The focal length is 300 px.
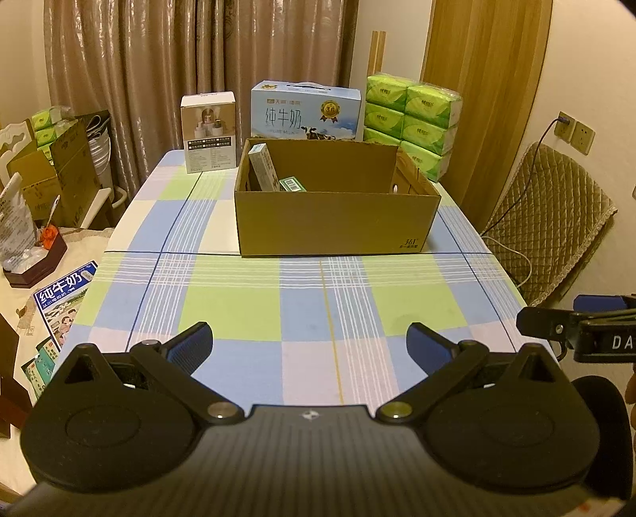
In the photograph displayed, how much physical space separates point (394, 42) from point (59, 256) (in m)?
1.42

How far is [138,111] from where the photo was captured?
1314mm

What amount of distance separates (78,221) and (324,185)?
108.2 centimetres

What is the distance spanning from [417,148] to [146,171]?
1.54 metres

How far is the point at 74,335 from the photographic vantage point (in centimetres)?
33.4

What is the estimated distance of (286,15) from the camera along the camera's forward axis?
111.6 centimetres

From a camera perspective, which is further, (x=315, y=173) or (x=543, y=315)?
(x=315, y=173)

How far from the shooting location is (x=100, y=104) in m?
1.24

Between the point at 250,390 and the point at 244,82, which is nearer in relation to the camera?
the point at 250,390

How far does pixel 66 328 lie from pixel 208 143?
0.56 meters

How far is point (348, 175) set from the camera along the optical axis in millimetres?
642

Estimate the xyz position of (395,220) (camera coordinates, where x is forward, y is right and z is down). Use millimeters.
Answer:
(477, 141, -54)

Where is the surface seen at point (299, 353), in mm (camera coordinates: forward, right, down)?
(371, -15, 130)

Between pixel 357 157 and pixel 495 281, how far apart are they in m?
0.39

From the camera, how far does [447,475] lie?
0.04m

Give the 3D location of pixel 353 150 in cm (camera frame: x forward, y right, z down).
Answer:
(60.1, 9.1, -21.8)

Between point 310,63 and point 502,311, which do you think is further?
point 310,63

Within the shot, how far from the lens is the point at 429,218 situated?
482 mm

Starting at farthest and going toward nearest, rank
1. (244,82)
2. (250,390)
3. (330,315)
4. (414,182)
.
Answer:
(244,82) > (414,182) > (330,315) > (250,390)

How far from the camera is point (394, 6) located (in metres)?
0.76

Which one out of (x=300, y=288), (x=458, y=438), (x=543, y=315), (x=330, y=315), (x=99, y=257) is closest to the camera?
(x=458, y=438)

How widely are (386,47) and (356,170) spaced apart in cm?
67.8

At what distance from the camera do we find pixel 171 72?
4.005ft
